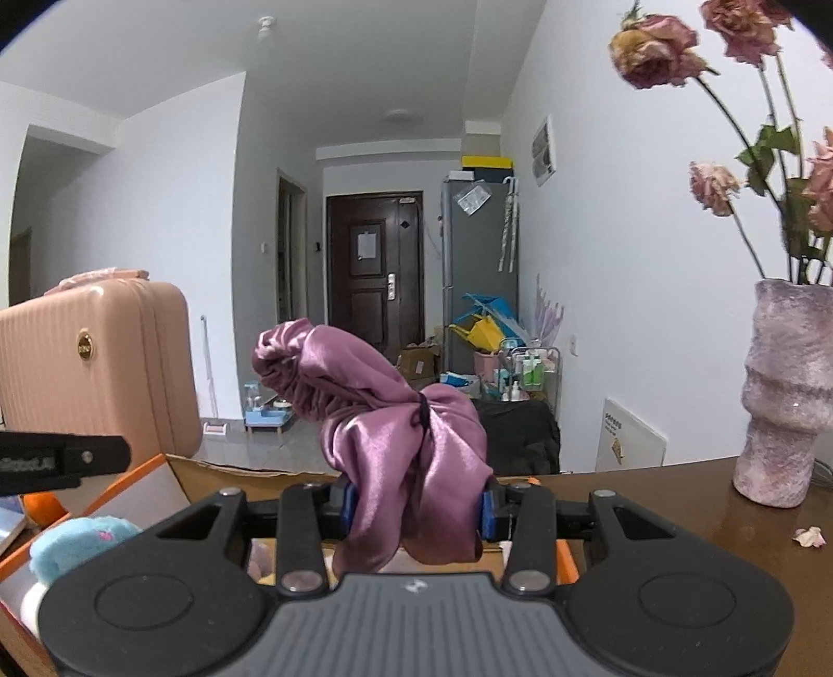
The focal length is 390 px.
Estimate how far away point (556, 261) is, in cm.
184.1
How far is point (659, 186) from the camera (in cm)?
81.0
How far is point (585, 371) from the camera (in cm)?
149.7
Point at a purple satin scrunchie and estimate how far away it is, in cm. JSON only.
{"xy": [420, 480], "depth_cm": 11.0}
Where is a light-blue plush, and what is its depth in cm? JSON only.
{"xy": [105, 532], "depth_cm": 15.2}
